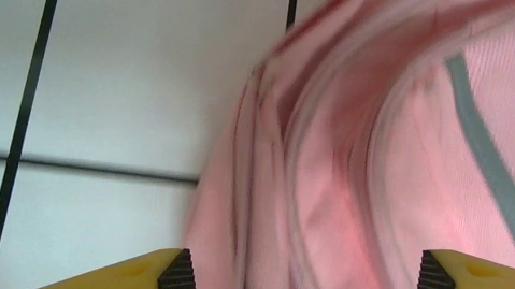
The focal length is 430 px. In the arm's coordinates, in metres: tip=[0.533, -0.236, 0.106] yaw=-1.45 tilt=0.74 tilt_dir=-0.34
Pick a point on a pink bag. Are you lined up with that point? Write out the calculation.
Pink bag: pixel (473, 124)
Where the gripper would land if it went straight down: (253, 248)
Offset right in the image ≈ 0.079 m
Offset up in the image ≈ 0.042 m
Image right, in the arm's axes = (cos(yaw), sin(yaw)) = (cos(-1.45), sin(-1.45)) = (0.121, -0.993)
Image up, in the arm's axes = (-sin(yaw), cos(yaw)) = (0.993, 0.121)
Move = offset right * image right + offset up * image up = 0.079 * (0.121, -0.993) + 0.042 * (0.993, 0.121) = (0.051, -0.073) m
New position = tip + move = (0.533, -0.236) + (0.051, -0.073) = (0.584, -0.309) m
Length of the move = sqrt(0.051^2 + (-0.073)^2) = 0.089 m
Lined up (within 0.02 m)? 0.089 >= 0.02, so no
